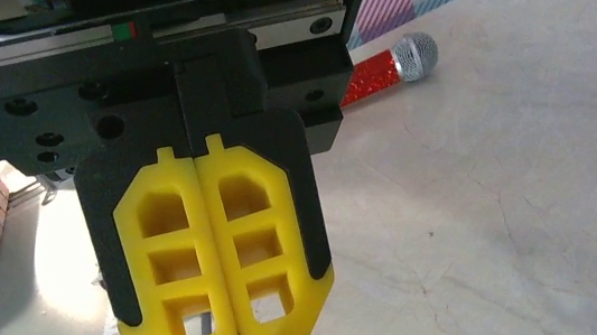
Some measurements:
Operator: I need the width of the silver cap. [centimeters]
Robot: 4.6 centimetres
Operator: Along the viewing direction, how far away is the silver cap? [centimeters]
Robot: 46.0 centimetres
